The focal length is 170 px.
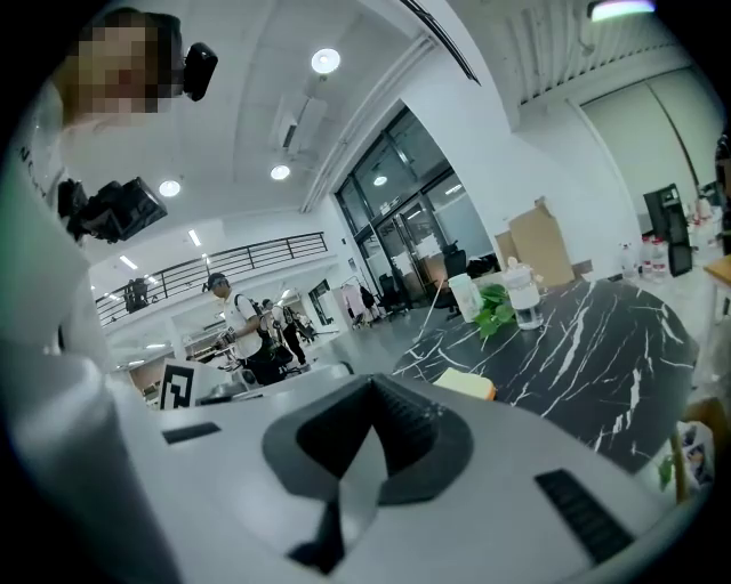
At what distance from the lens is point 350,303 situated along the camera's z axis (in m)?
5.008

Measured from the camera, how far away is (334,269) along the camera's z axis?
5.518 m

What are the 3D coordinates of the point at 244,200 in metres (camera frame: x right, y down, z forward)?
(-3.564, -2.580, 4.011)

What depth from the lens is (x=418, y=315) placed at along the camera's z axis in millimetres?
3579

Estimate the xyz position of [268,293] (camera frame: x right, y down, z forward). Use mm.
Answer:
(-3017, 126, 4789)

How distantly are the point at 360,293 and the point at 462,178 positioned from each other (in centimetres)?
356.1

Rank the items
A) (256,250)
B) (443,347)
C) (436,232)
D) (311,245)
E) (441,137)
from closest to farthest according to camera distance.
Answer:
(443,347) < (441,137) < (436,232) < (256,250) < (311,245)

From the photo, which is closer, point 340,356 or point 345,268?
point 340,356

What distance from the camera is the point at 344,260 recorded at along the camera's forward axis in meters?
5.083

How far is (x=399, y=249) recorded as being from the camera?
13.560 ft

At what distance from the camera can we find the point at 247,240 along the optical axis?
409.5 centimetres

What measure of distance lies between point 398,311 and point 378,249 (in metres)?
1.763

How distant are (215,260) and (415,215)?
202.65 inches

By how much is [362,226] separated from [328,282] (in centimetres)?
225.4

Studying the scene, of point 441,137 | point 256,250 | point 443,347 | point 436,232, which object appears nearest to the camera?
point 443,347

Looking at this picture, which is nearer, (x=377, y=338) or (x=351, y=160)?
(x=377, y=338)

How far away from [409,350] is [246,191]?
589.6cm

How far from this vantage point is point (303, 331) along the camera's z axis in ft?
11.417

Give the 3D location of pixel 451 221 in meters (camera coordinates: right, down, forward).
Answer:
(1.667, -1.366, 3.147)

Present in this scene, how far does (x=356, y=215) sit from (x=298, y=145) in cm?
240.1

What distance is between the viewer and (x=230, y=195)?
3.741 meters

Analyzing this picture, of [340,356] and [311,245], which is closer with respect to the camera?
[340,356]

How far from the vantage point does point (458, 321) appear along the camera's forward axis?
69.9cm
